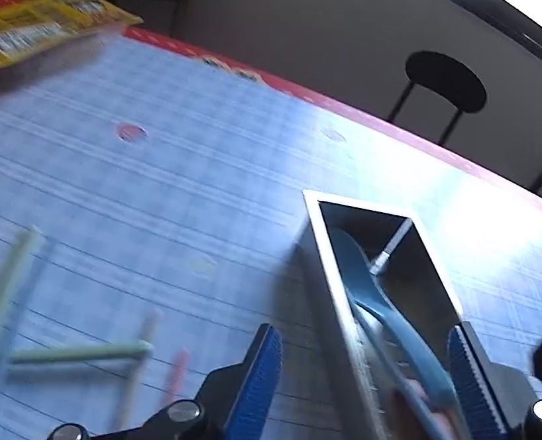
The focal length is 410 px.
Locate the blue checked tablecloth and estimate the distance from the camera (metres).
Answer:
(134,179), 0.293 metres

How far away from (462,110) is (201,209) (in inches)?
37.63

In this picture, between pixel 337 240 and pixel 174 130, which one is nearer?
pixel 337 240

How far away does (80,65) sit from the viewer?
381mm

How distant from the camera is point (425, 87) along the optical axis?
40.10 inches

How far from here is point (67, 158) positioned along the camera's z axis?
0.929 feet

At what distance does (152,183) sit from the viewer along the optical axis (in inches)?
11.70

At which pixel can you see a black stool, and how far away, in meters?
(444,80), 0.976 meters

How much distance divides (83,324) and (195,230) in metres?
0.104

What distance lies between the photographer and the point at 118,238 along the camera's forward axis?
25.0 centimetres

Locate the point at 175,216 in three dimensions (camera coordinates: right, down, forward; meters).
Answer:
(-0.067, -0.003, 0.281)

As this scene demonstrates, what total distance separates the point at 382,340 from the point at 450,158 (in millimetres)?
384

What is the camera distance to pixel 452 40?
3.470ft

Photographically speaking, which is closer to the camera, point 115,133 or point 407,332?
point 407,332

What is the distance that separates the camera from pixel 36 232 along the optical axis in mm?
206

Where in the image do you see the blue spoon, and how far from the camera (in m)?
(378, 299), 0.254 m

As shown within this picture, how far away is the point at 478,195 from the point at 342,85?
0.820 metres

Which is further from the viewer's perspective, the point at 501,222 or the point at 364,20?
the point at 364,20

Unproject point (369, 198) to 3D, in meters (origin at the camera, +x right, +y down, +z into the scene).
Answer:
(0.093, -0.021, 0.379)

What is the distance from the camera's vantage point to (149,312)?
22.2 cm
